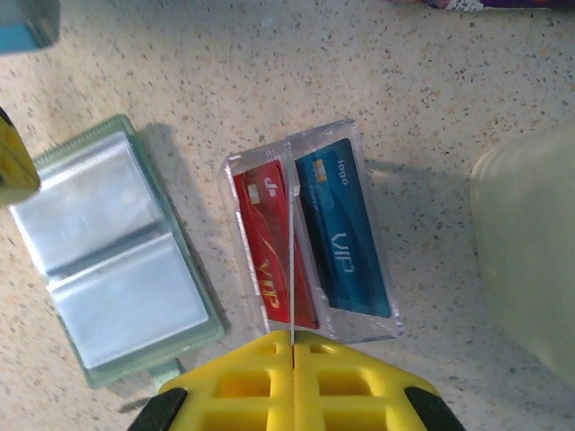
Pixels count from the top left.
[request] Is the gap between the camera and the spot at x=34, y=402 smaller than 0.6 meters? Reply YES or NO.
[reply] YES
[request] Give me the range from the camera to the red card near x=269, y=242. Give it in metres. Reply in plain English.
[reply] Around 0.188 meters.
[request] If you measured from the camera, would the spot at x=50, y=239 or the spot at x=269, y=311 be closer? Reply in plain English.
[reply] the spot at x=269, y=311
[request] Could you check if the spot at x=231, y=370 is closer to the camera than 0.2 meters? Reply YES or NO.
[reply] YES
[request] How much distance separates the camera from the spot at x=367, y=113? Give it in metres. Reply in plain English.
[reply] 0.216 meters, roughly.
